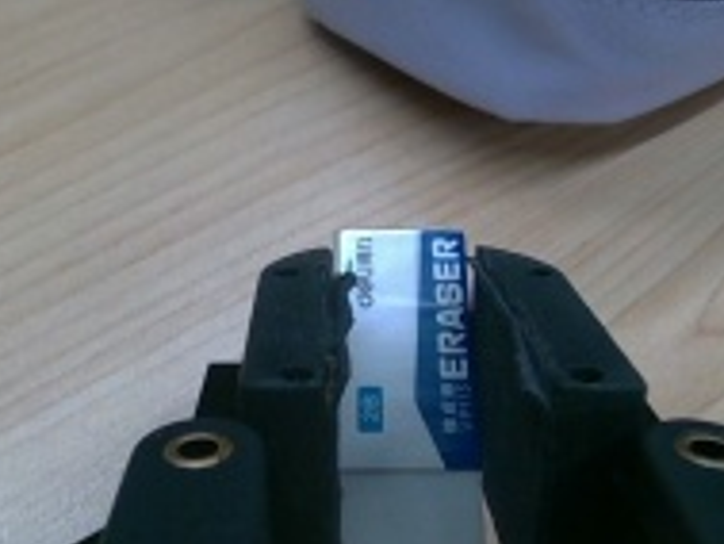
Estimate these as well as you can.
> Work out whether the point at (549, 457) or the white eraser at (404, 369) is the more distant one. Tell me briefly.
The white eraser at (404, 369) is the more distant one.
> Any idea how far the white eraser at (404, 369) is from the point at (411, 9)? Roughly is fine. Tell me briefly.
About 10 centimeters.
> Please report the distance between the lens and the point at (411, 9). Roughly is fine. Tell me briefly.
17 centimeters from the camera.
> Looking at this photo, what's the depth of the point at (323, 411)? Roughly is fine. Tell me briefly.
The depth is 8 centimeters.
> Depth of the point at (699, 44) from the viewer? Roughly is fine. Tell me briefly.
The camera is 15 centimeters from the point at (699, 44).
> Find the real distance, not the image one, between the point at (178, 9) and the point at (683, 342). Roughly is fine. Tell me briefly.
~15 centimeters
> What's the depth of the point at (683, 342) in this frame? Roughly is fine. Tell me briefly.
16 centimeters, roughly.
